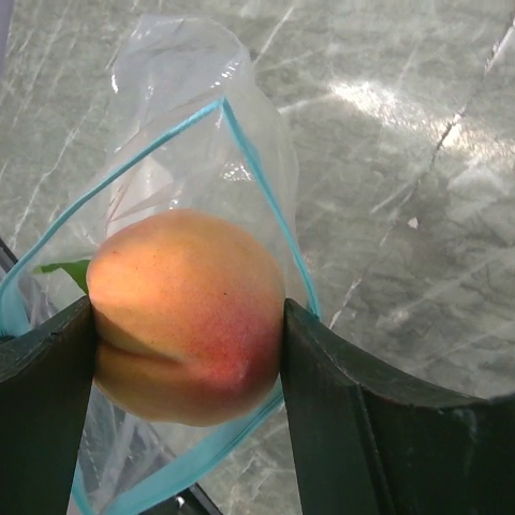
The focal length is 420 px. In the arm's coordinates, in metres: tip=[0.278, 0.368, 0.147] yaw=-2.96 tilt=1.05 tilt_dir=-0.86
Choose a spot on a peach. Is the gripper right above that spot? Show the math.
Peach: at (188, 290)
Where the gripper would land: (187, 307)
Gap right in the image ≈ 0.020 m
Gap up in the image ≈ 0.010 m
Image right, in the arm's axes = (cos(yaw), sin(yaw)) = (cos(-2.96), sin(-2.96)) = (-0.984, -0.181)
Image up, in the arm's axes = (-sin(yaw), cos(yaw)) = (0.181, -0.984)
Move = gap right * image right + gap up * image up = 0.020 * (-0.984, -0.181) + 0.010 * (0.181, -0.984) = (-0.018, -0.013) m
New position = tip + move = (0.278, 0.368) + (-0.018, -0.013) = (0.260, 0.355) m
Distance to move = sqrt((-0.018)^2 + (-0.013)^2) = 0.022 m
Lined up (within 0.02 m)? 0.022 >= 0.02, so no
